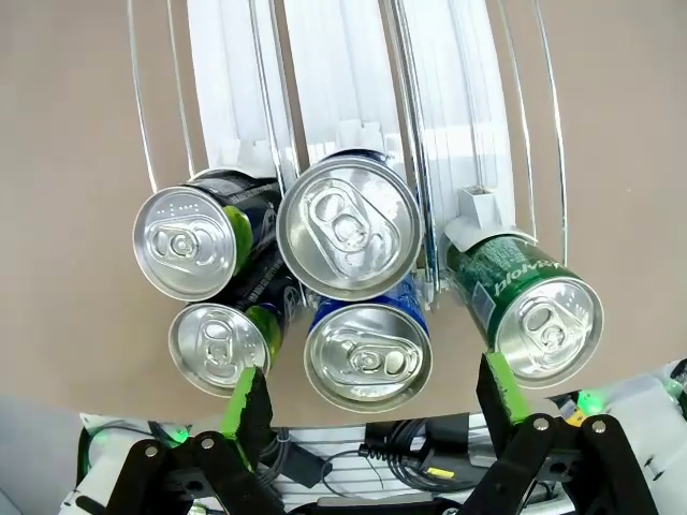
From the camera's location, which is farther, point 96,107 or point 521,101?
point 96,107

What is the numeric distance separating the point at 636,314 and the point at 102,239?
0.486m

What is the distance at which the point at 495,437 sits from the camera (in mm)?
110

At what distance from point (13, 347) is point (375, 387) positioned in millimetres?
478

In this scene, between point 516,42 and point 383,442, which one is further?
point 383,442

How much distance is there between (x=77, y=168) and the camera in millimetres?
282

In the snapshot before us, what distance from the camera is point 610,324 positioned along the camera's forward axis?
287 millimetres

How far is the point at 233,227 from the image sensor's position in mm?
158

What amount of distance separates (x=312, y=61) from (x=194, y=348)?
196 millimetres

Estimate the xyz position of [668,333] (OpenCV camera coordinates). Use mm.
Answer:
(325, 71, 285)

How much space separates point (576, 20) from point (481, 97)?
0.366 ft

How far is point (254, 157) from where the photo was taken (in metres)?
0.261

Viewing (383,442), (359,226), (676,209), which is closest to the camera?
(359,226)

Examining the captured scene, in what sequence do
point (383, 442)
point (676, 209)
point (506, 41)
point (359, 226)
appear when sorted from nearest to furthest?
1. point (359, 226)
2. point (506, 41)
3. point (676, 209)
4. point (383, 442)

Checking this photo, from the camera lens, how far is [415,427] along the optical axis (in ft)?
1.591

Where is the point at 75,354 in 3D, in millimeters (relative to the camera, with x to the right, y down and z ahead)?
(-288, 100, 343)

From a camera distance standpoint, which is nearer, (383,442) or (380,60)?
(380,60)

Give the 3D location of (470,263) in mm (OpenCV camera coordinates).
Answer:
(68, 1, 200)

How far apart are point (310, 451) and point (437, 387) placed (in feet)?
1.012

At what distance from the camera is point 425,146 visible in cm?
25.2

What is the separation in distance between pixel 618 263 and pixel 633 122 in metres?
0.118

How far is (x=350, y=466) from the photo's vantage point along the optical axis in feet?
1.747

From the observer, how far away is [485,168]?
25.3 cm
